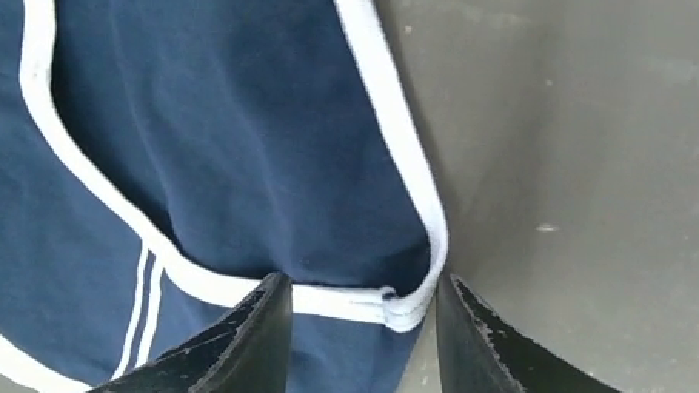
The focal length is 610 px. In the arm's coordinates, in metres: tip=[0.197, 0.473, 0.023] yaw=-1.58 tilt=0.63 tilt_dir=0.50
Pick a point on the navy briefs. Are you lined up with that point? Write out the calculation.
Navy briefs: at (194, 136)
Spot straight below the gripper: (367, 277)
Offset right in the picture ≈ -0.045 m
Offset up in the picture ≈ 0.034 m
Picture right, in the arm's axes = (cos(yaw), sin(yaw)) = (cos(-1.58), sin(-1.58)) = (-0.009, -1.000)
Picture up, in the arm's axes = (-sin(yaw), cos(yaw)) = (1.000, -0.009)
Move = offset right · picture right + offset up · picture up = -0.045 · (-0.009, -1.000) + 0.034 · (1.000, -0.009) = (0.034, 0.045) m
Goal = tip + move = (0.197, 0.473) + (0.034, 0.045) = (0.231, 0.518) m
Length of the move = √(0.034² + 0.045²) = 0.056 m
Lined up (within 0.02 m)? 0.056 ≥ 0.02, so no
